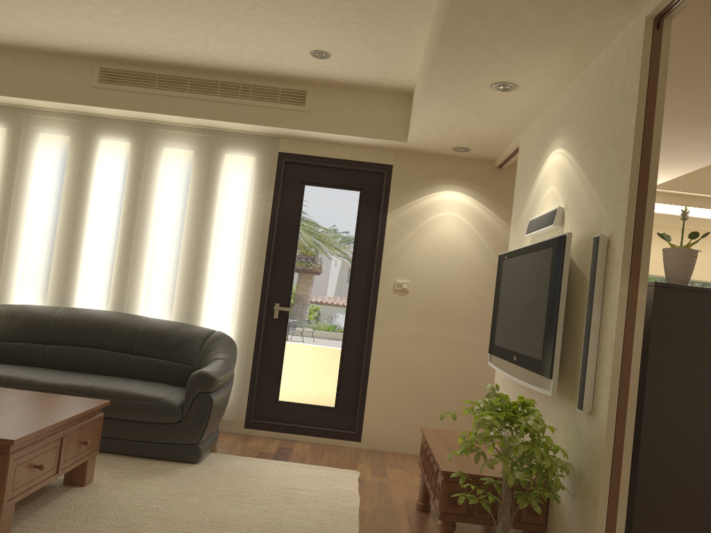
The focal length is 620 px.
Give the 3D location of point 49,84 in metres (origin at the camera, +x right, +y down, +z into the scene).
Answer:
(-2.55, -1.52, 5.14)

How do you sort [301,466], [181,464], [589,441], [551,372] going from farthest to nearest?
1. [301,466]
2. [181,464]
3. [551,372]
4. [589,441]

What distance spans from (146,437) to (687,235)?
606 centimetres

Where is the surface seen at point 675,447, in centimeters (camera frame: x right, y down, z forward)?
(139, 79, 267)

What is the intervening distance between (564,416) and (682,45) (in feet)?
5.92

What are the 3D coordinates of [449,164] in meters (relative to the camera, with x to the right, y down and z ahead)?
(0.82, -0.89, 5.39)

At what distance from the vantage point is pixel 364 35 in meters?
4.07

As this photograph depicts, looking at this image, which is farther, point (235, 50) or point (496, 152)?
point (496, 152)

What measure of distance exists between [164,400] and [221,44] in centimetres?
259

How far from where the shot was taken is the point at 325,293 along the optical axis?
539 centimetres

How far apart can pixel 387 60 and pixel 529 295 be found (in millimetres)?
2104

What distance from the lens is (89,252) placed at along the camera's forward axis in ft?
17.6

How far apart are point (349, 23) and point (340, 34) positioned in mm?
182

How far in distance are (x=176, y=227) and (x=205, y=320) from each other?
0.85m

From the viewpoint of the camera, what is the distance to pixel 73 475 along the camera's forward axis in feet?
11.7

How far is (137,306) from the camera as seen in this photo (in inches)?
210

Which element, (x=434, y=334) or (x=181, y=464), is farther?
(x=434, y=334)

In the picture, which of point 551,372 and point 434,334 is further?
point 434,334

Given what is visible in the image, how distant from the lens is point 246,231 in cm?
535

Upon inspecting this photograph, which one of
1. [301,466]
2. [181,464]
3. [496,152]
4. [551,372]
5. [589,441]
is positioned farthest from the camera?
[496,152]

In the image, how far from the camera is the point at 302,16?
12.8 feet

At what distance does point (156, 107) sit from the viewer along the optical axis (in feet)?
16.8

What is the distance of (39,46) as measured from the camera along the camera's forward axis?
5014 mm
